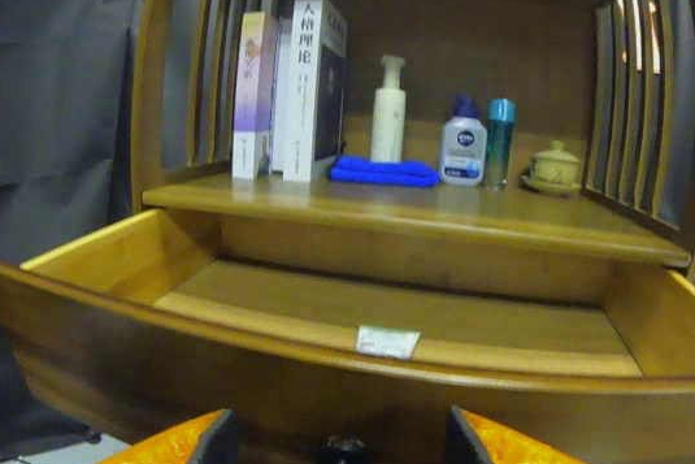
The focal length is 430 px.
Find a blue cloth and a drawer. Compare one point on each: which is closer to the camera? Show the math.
Blue cloth: pixel (350, 170), depth ~ 51.0 cm
Drawer: pixel (165, 329), depth ~ 16.6 cm
Compare the depths: 16.6 < 51.0
Closer to the camera: drawer
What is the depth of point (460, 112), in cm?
52.3
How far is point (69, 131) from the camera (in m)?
0.733
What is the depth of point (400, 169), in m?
0.510
